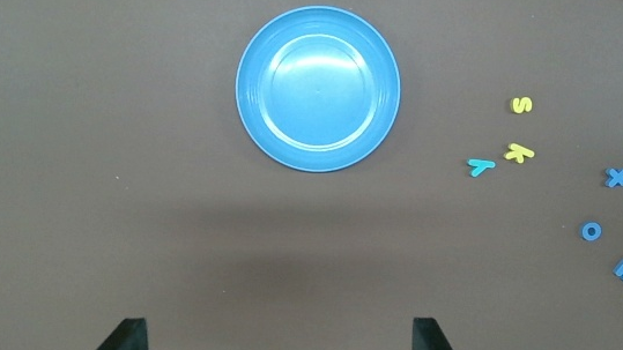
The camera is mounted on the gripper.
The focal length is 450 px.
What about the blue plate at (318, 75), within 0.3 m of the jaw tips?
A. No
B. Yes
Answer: A
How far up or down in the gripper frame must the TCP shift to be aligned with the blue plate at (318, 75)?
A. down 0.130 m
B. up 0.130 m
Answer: B
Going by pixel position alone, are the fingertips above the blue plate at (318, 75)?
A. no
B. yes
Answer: A
